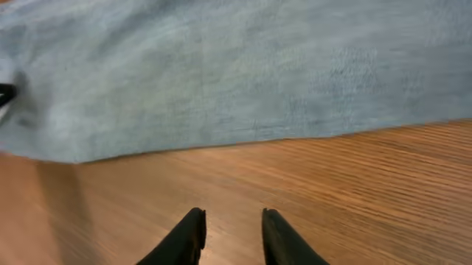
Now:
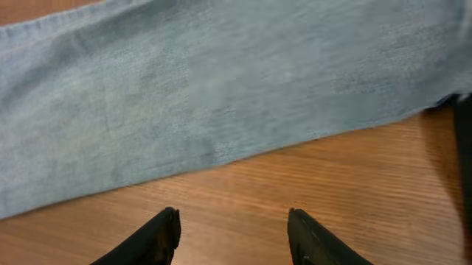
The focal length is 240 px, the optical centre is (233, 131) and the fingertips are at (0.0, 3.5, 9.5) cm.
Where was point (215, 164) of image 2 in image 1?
[324, 135]
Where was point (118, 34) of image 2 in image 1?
out of view
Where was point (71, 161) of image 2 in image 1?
[160, 113]
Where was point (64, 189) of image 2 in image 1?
[149, 140]
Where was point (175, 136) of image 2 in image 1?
[280, 97]
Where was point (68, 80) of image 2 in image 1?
[163, 29]
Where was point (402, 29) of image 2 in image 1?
out of view
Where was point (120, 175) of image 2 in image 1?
[210, 133]
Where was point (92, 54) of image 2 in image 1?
[193, 2]
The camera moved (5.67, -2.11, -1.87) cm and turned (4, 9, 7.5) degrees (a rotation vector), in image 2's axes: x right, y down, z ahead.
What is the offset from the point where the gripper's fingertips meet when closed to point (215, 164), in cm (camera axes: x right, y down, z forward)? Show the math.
Match in image 1: (324, 135)
Lens distortion: small
Corrected for the turn = (324, 135) rotated by (-4, -9, -7.5) degrees = (284, 142)
Disparity in x = 284 - 215 = 69 px
Pixels from centre = 284 - 233 = 51 px
Depth = (focal length · move right - pixels from centre · move ahead) / disparity = (240 · 5.67 - 51 · (-1.87)) / 69 = (1360.8 - (-95.37)) / 69 = 1456.17 / 69 = 21.1 cm
Right of the camera = (x - centre x) · depth / focal length = (215 - 233) · 21.1 / 240 = -1.6 cm
Down from the camera = (y - centre y) · depth / focal length = (164 - 131) · 21.1 / 240 = 2.9 cm
From the fingertips = (right, down, depth) - fingertips = (-1.6, 2.9, 21.1) - (0.0, 3.5, 9.5) = (-1.6, -0.6, 11.6) cm
Is that point where the fingertips would close? no
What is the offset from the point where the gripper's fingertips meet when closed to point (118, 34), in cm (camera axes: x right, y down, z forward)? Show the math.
Match in image 1: out of view, so can't triangulate
Estimated depth ≈ 24.0 cm
Right of the camera ≈ -11.7 cm
Down from the camera ≈ -9.8 cm
From the fingertips = (right, down, depth) - fingertips = (-11.7, -9.8, 24.0) - (0.0, 3.5, 9.5) = (-11.7, -13.3, 14.5) cm
Is that point where the fingertips would close? no
